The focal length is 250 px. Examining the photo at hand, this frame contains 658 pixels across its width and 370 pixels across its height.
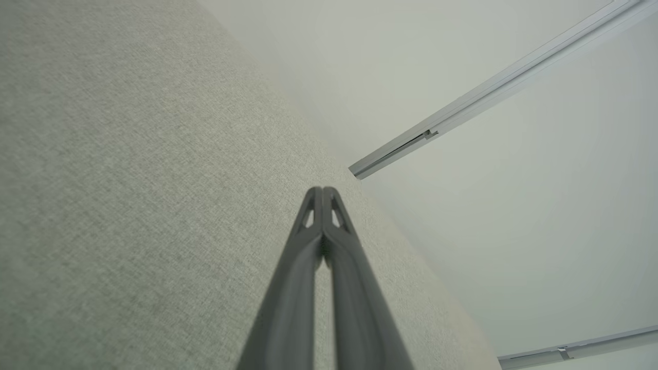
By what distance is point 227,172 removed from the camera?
0.216 m

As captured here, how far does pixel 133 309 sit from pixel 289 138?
0.798 feet

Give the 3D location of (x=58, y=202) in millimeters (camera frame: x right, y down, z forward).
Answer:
(-137, 14, 122)

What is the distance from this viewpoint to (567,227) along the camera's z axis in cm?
73.0

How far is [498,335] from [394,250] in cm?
97.6

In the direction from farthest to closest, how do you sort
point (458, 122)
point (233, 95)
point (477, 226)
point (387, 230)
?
1. point (477, 226)
2. point (458, 122)
3. point (387, 230)
4. point (233, 95)

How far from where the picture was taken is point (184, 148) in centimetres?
19.5

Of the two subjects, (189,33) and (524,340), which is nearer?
(189,33)

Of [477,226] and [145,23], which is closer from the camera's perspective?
[145,23]

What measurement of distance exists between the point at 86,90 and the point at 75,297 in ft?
0.431

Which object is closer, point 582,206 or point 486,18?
point 486,18

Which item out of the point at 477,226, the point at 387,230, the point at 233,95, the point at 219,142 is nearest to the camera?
the point at 219,142

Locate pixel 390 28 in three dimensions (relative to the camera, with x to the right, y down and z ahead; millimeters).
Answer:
(143, -344, 581)

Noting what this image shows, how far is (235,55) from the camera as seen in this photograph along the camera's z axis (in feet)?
1.146

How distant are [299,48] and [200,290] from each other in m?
0.629

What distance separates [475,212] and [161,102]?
0.839 meters

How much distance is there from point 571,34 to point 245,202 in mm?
752

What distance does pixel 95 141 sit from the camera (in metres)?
0.149

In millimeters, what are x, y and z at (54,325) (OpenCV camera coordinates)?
(-119, 65, 101)

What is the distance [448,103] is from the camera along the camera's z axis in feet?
2.093

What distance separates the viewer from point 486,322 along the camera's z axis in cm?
95.7

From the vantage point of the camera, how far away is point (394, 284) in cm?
32.9

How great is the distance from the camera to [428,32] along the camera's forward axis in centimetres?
57.3
